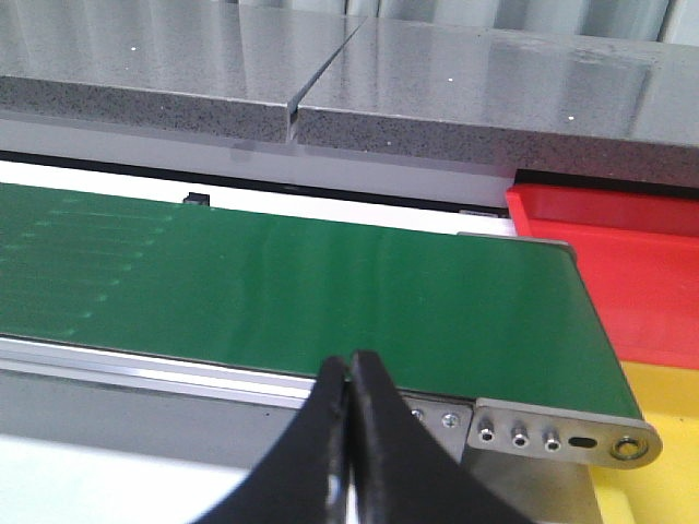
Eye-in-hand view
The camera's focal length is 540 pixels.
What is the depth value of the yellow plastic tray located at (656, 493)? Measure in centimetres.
28.2cm
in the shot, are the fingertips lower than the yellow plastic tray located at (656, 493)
no
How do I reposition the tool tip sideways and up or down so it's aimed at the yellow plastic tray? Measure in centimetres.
right 15.8cm, down 14.8cm
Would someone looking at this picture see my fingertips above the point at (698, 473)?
yes
